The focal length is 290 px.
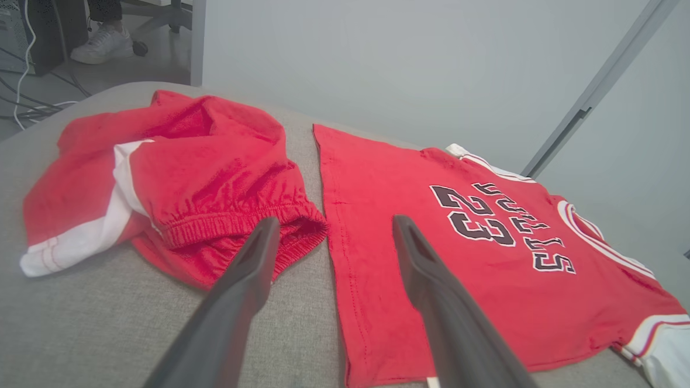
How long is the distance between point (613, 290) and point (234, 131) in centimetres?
42.1

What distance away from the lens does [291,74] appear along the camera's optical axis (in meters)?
0.71

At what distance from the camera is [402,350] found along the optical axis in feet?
0.61

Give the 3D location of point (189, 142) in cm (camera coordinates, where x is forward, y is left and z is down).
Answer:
(21.1, 11.6, -3.8)

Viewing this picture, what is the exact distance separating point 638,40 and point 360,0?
2.227 feet

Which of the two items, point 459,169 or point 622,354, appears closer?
point 622,354

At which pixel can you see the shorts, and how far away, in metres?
(200, 179), 0.191 metres

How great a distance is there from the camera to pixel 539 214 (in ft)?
1.28

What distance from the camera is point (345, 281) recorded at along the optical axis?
207 millimetres

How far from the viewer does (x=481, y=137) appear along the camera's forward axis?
822mm

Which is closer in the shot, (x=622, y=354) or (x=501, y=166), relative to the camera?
(x=622, y=354)

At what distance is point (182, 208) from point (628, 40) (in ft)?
3.29

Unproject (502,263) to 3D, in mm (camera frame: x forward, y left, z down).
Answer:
(277, -152, 68)

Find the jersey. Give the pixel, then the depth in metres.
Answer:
[469,244], 0.287 metres

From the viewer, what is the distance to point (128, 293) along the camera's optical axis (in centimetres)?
16.1

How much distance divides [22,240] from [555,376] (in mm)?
381

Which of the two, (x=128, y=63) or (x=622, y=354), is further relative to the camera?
(x=128, y=63)

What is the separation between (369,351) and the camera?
0.17 m

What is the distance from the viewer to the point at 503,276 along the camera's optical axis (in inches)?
10.46
